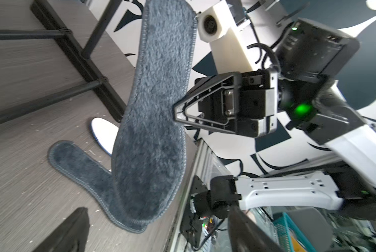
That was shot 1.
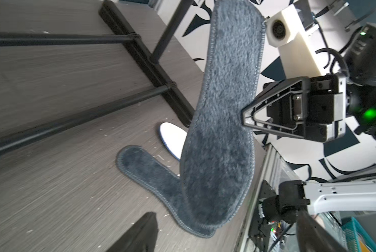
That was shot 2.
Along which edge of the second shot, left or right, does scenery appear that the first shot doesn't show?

Left.

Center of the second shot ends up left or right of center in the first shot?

Left.

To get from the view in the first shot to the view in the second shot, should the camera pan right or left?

Left.

